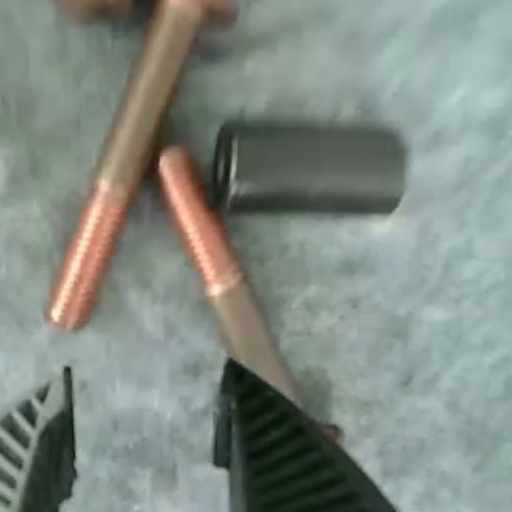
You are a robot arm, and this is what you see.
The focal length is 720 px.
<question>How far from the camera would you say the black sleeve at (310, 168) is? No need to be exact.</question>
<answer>13cm</answer>
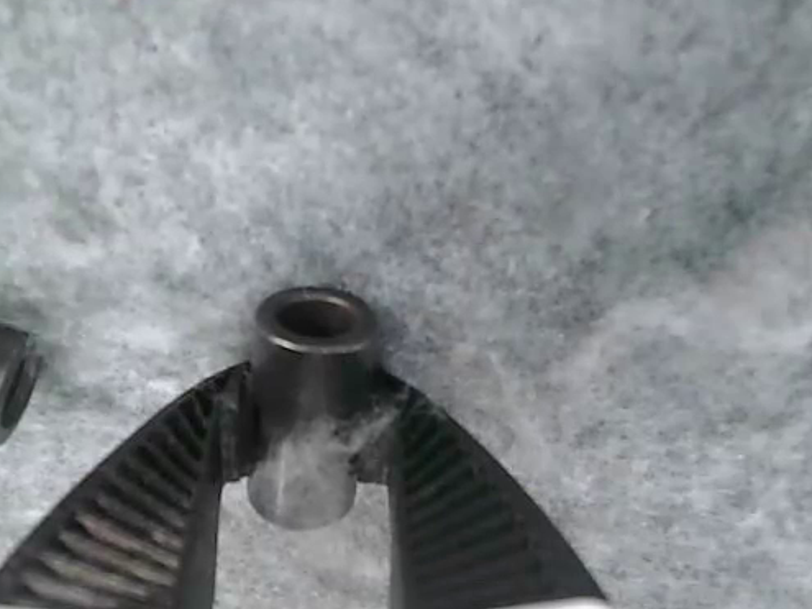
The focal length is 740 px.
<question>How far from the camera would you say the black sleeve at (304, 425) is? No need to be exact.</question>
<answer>10cm</answer>
